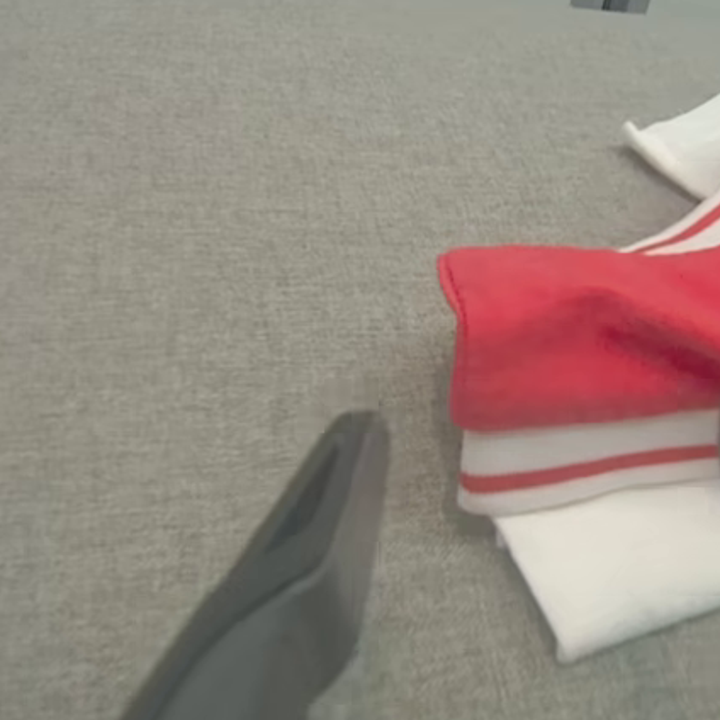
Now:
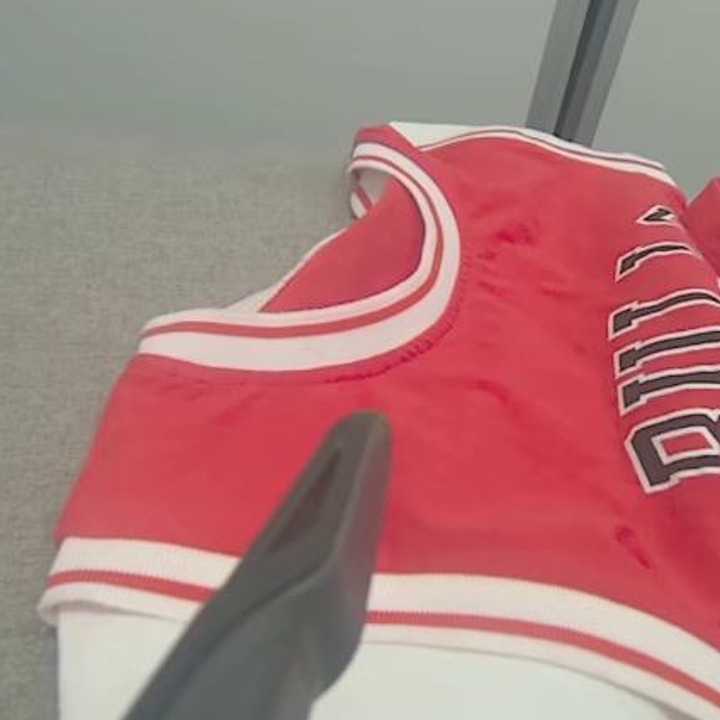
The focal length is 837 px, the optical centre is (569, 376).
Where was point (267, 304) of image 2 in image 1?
moved
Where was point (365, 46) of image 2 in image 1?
out of view
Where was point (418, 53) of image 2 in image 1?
out of view
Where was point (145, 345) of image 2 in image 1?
moved
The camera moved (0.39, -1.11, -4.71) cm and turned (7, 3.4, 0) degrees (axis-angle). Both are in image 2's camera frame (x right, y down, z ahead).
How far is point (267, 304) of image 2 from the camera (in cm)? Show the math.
Match in image 1: it moved, so can't triangulate
Depth ≈ 24.6 cm
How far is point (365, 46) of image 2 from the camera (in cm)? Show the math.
Match in image 1: out of view, so can't triangulate
Depth ≈ 59.7 cm
